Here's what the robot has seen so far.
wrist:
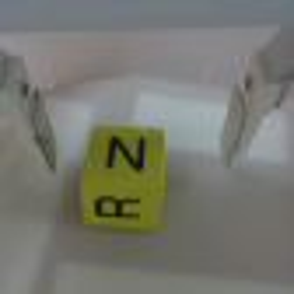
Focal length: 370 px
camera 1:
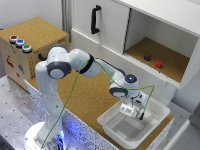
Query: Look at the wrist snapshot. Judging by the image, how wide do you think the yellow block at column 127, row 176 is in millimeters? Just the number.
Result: 33
